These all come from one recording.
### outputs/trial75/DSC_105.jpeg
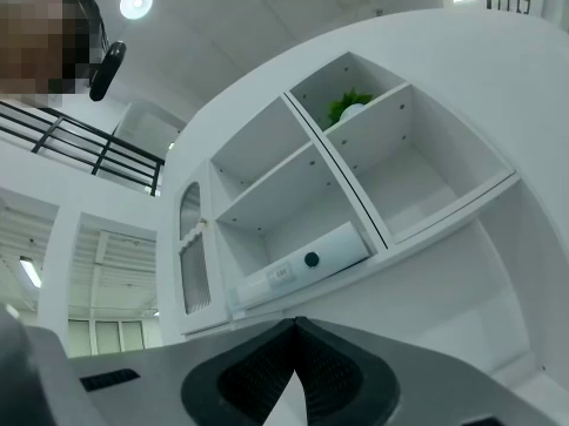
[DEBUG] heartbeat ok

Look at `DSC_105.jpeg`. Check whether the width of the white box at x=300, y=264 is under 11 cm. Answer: Yep
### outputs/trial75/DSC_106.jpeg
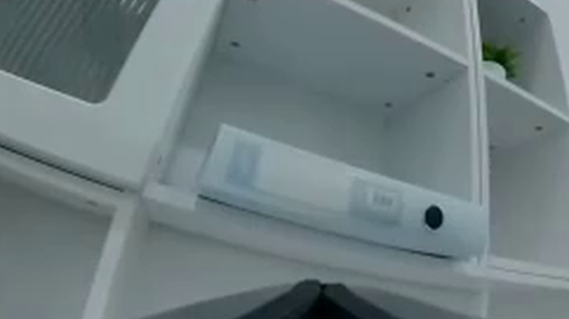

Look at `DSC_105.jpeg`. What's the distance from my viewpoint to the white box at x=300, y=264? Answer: Around 31.0 cm
